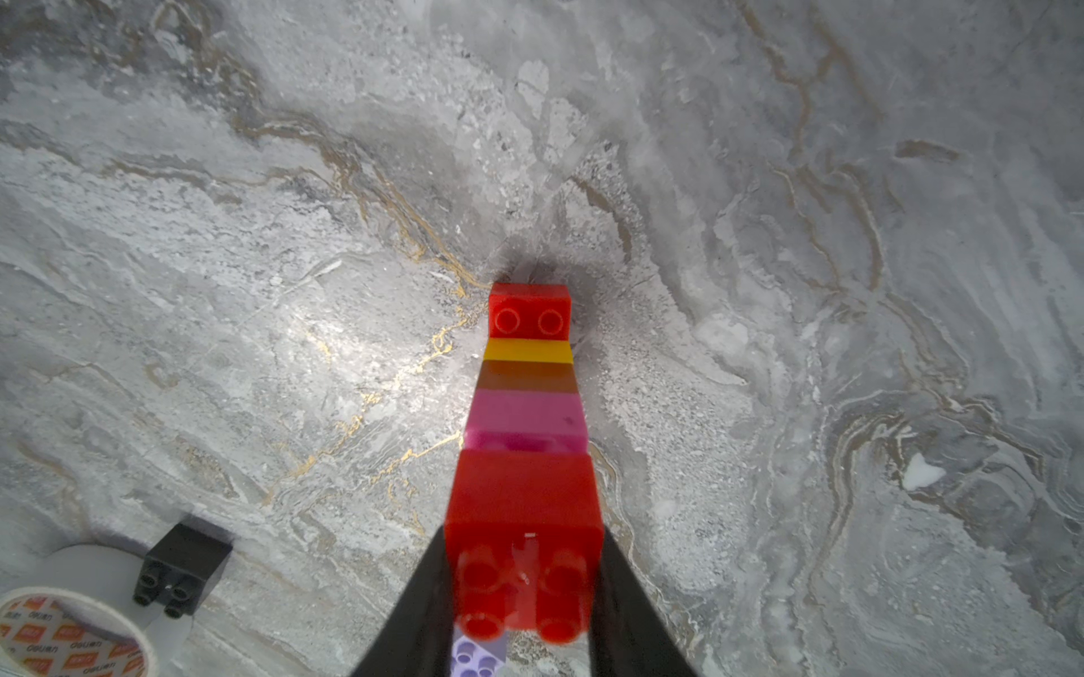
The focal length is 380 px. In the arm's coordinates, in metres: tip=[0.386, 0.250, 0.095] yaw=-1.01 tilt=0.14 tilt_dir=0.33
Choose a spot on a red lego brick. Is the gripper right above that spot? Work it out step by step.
Red lego brick: pixel (528, 308)
Going straight down, the gripper lands at: (528, 547)
Error right in the picture ≈ 0.001 m
Error up in the picture ≈ 0.042 m
Picture right, in the arm's axes = (cos(yaw), sin(yaw)) = (cos(-1.01), sin(-1.01)) = (0.532, -0.847)
Picture up, in the arm's axes = (-sin(yaw), cos(yaw)) = (0.847, 0.532)
Move = error right * picture right + error up * picture up = 0.001 * (0.532, -0.847) + 0.042 * (0.847, 0.532) = (0.036, 0.021) m
New position = tip + move = (0.386, 0.250) + (0.036, 0.021) = (0.422, 0.271) m
Length of the move = sqrt(0.036^2 + 0.021^2) = 0.042 m
Lined up (within 0.02 m)? 0.042 >= 0.02, so no
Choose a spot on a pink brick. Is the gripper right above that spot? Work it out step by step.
Pink brick: pixel (517, 419)
Going straight down, the gripper lands at: (528, 547)
Error right in the picture ≈ -0.003 m
Error up in the picture ≈ 0.024 m
Picture right, in the arm's axes = (cos(yaw), sin(yaw)) = (cos(-1.01), sin(-1.01)) = (0.532, -0.847)
Picture up, in the arm's axes = (-sin(yaw), cos(yaw)) = (0.847, 0.532)
Move = error right * picture right + error up * picture up = -0.003 * (0.532, -0.847) + 0.024 * (0.847, 0.532) = (0.019, 0.015) m
New position = tip + move = (0.386, 0.250) + (0.019, 0.015) = (0.405, 0.265) m
Length of the move = sqrt(0.019^2 + 0.015^2) = 0.024 m
Lined up (within 0.02 m)? 0.024 >= 0.02, so no
